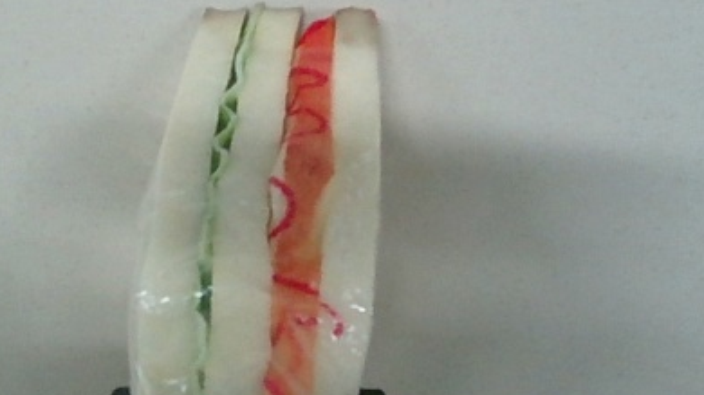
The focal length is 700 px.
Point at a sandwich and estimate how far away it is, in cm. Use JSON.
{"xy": [264, 296], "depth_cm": 13.6}
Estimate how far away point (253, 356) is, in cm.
13.3
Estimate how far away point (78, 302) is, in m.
0.208
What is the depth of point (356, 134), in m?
0.152
